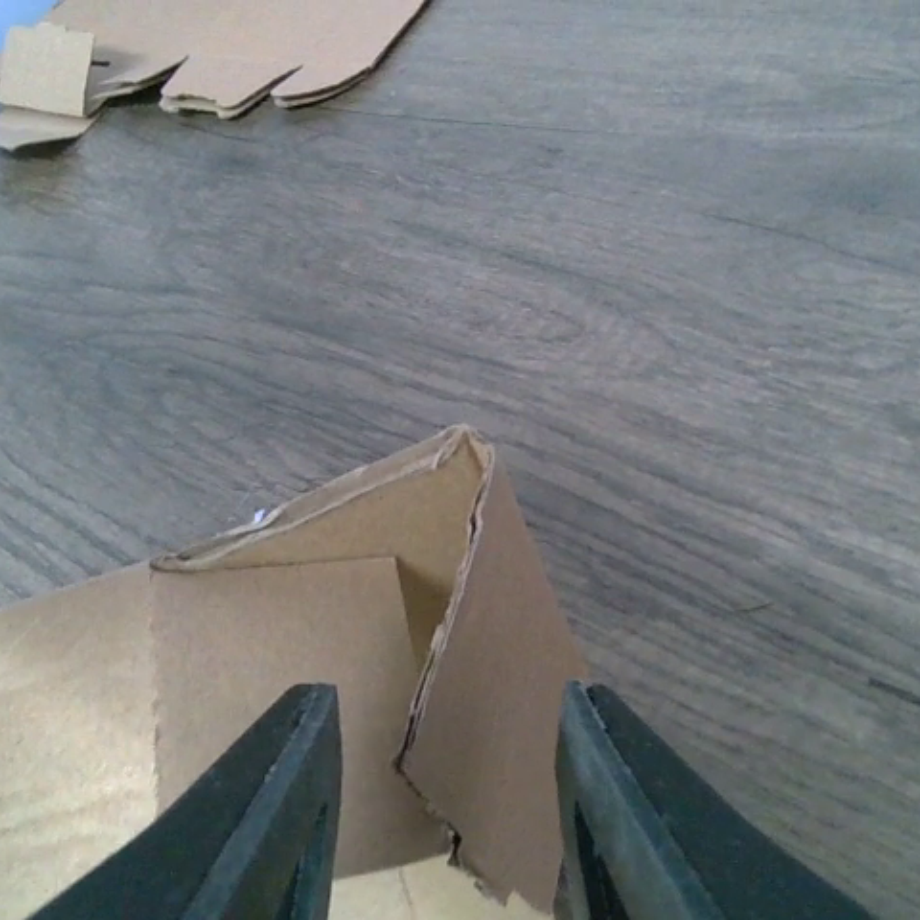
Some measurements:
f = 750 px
Q: Please give the three-axis offset from the jaws to the paper box seen at (6,746). Tell me briefly.
A: It needs 68 mm left, 18 mm down and 13 mm forward.
